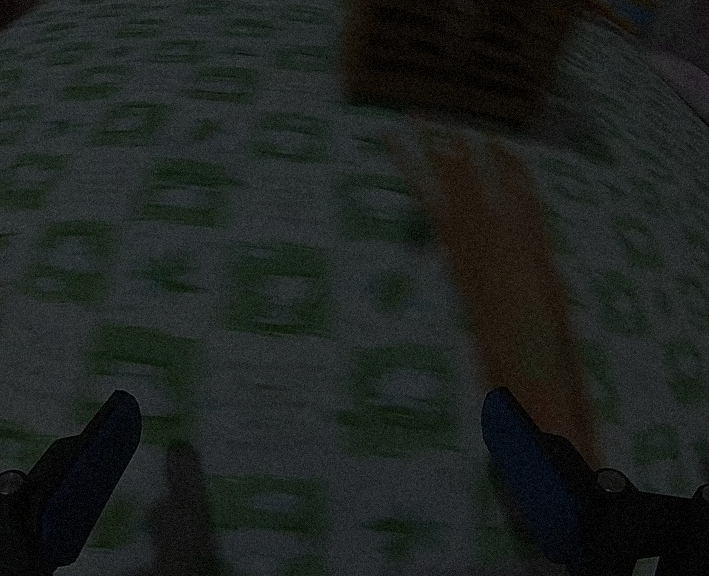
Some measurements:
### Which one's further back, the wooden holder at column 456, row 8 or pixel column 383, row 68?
Pixel column 383, row 68.

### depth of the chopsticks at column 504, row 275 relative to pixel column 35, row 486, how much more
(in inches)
About 5.3 inches.

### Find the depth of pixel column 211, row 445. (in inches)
About 4.9 inches.

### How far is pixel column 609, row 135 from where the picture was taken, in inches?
About 12.2 inches.

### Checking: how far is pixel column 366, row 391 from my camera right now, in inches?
About 5.9 inches.

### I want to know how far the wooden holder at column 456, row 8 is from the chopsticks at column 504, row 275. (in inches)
About 6.0 inches.

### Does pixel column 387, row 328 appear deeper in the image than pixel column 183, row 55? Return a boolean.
False

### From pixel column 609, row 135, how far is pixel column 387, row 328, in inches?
About 11.9 inches.

